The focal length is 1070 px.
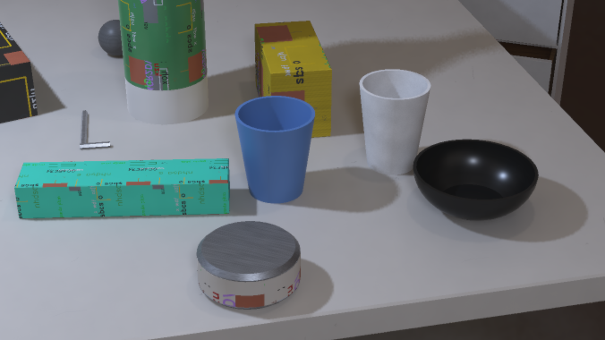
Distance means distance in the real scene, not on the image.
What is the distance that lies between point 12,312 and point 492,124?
54.3cm

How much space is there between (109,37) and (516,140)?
0.49 metres

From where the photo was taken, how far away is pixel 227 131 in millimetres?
1119

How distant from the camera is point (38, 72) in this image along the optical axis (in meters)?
1.25

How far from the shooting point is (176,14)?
1076 millimetres

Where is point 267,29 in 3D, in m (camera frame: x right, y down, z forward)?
(-0.038, -0.153, 1.161)

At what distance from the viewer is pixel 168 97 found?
1118 millimetres

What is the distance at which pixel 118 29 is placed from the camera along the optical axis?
126.2 centimetres

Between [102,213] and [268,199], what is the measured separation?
0.15m

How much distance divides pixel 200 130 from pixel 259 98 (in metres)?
0.14

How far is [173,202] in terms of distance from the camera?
0.97 metres

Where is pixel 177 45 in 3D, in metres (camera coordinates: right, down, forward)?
(-0.128, -0.128, 1.092)

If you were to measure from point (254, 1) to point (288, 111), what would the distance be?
473 millimetres

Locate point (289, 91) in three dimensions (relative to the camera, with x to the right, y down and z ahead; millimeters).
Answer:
(-13, -79, 1077)

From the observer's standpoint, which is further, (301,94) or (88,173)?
(301,94)

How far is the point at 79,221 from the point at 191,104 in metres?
0.22

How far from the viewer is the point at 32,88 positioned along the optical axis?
113.3 centimetres

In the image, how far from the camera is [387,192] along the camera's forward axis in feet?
3.32

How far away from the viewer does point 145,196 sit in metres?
0.96
